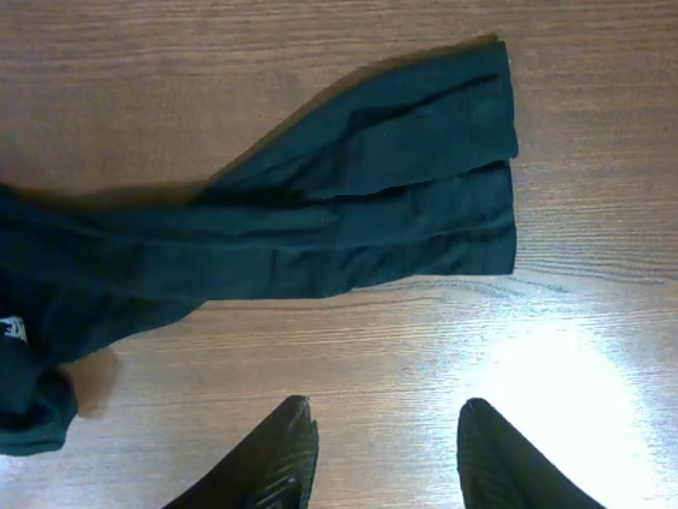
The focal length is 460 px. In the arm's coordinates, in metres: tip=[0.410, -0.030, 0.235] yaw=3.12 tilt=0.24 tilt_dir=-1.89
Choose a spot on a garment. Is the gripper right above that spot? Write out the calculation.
Garment: pixel (366, 204)
Where the gripper would land: (363, 237)
Offset right in the picture ≈ 0.003 m
Offset up in the picture ≈ 0.023 m
Picture right, in the arm's axes = (cos(yaw), sin(yaw)) = (cos(3.12), sin(3.12)) = (-1.000, 0.022)
Picture up, in the arm's axes = (-sin(yaw), cos(yaw)) = (-0.022, -1.000)
Move = offset right × picture right + offset up × picture up = 0.003 × (-1.000, 0.022) + 0.023 × (-0.022, -1.000) = (-0.004, -0.023) m
New position = tip + move = (0.410, -0.030) + (-0.004, -0.023) = (0.406, -0.053) m
Length of the move = √((-0.004)² + (-0.023)²) = 0.023 m
Lined up (within 0.02 m)? 0.023 ≥ 0.02, so no
